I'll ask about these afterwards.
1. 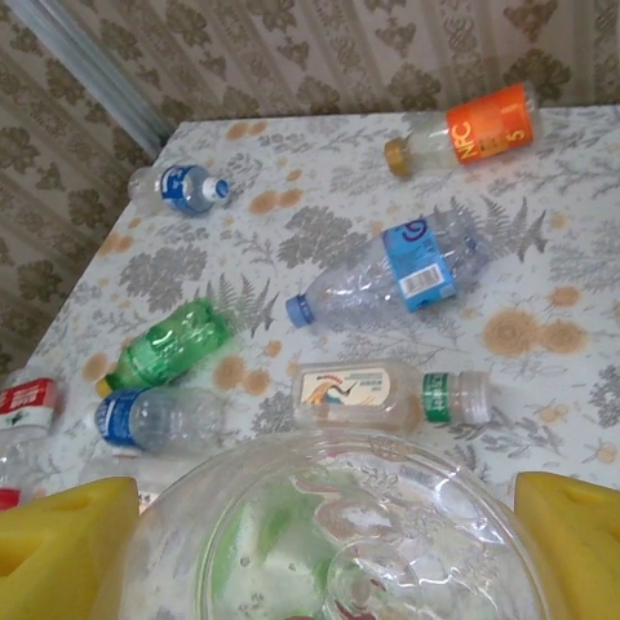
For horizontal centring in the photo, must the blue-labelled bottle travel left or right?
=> left
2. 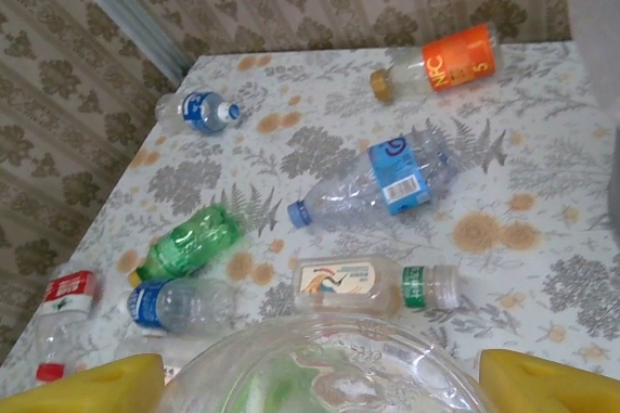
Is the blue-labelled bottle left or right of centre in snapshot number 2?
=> right
